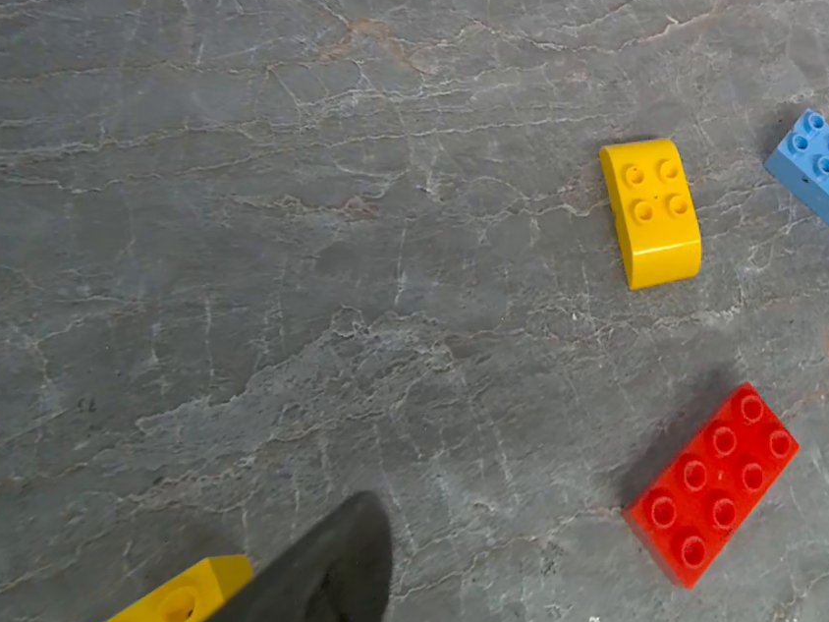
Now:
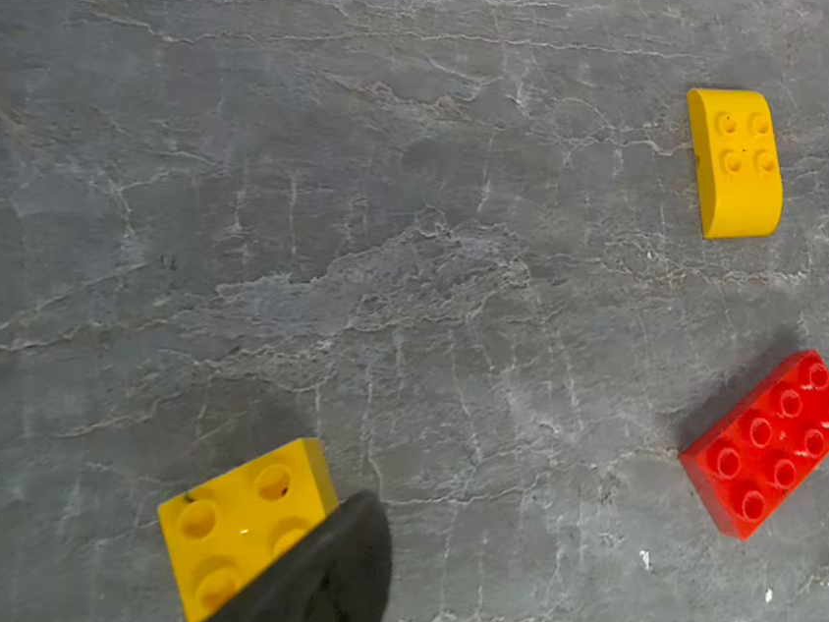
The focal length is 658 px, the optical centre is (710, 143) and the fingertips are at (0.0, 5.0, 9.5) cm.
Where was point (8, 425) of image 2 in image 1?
out of view
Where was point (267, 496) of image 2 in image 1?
[172, 621]
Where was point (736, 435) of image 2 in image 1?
[670, 483]
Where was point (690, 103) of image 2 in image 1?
[601, 161]
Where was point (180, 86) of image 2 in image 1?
[90, 234]
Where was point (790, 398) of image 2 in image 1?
[723, 436]
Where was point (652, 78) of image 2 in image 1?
[563, 143]
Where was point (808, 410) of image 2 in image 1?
[744, 444]
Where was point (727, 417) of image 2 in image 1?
[664, 465]
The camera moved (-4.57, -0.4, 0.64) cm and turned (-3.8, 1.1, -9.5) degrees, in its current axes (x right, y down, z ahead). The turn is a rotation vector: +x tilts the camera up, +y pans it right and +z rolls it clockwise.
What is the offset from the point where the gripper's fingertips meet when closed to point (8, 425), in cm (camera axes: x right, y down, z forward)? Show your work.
Same point in image 1: out of view, so can't triangulate
Depth by eye ~ 18.0 cm
Right of the camera ~ -19.3 cm
Down from the camera ~ 7.2 cm
Offset = (right, down, depth) - fingertips = (-19.3, 7.2, 18.0) - (0.0, 5.0, 9.5) = (-19.3, 2.2, 8.5) cm
If I closed now, would that point be between the fingertips? no
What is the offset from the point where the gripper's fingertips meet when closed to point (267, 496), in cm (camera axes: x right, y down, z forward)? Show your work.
Same point in image 1: (172, 621)
Lens distortion: small
With the camera's turn undone = (172, 621) rotated by (3.8, -1.1, 9.5) degrees = (106, 473)
Shift in x = 106 - 267 = -161 px
Pixels from centre = 106 - 710 = -604 px
Depth = (focal length * move right - pixels from centre * move ahead) / shift = (658 * (-4.57) - (-604) * 0.64) / (-161) = (-3007.06 - (-386.56)) / (-161) = -2620.5 / (-161) = 16.3 cm
Right of the camera ~ -11.0 cm
Down from the camera ~ 8.2 cm
Offset = (right, down, depth) - fingertips = (-11.0, 8.2, 16.3) - (0.0, 5.0, 9.5) = (-11.0, 3.2, 6.8) cm
If I closed now, would that point be between the fingertips? no
